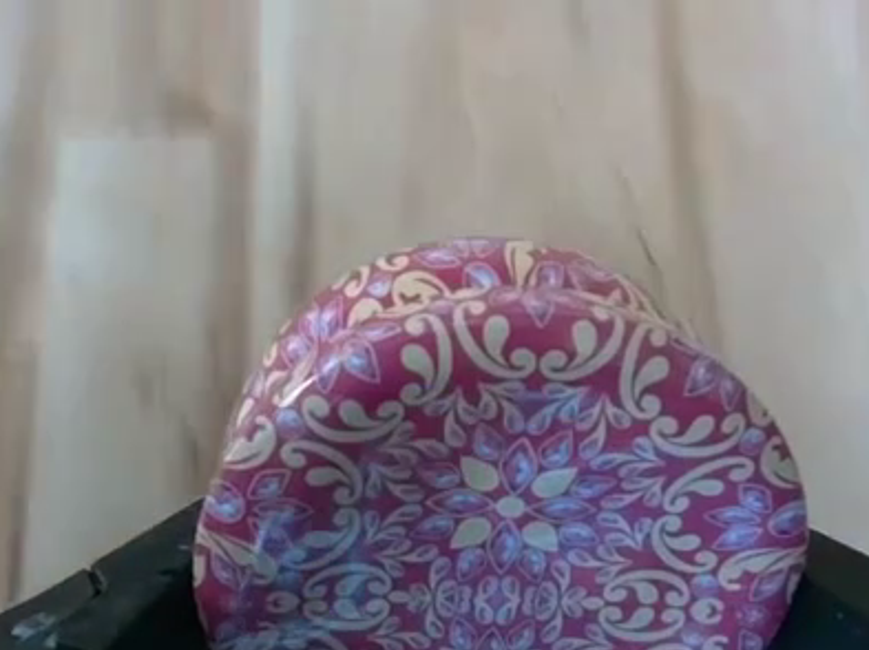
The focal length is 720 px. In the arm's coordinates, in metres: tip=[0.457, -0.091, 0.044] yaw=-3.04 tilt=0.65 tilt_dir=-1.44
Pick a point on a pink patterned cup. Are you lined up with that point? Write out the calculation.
Pink patterned cup: at (500, 520)
Going straight down, the gripper lands at: (471, 531)
Offset right in the image ≈ -0.001 m
Offset up in the image ≈ -0.005 m
Image right, in the arm's axes = (cos(yaw), sin(yaw)) = (cos(-3.04), sin(-3.04)) = (-0.995, -0.101)
Image up, in the arm's axes = (-sin(yaw), cos(yaw)) = (0.101, -0.995)
Move = offset right · image right + offset up · image up = -0.001 · (-0.995, -0.101) + (-0.005) · (0.101, -0.995) = (0.000, 0.005) m
New position = tip + move = (0.457, -0.091) + (0.000, 0.005) = (0.457, -0.086) m
Distance to move = √(0.000² + 0.005²) = 0.005 m
Lined up (within 0.02 m)? 0.005 < 0.02, so yes
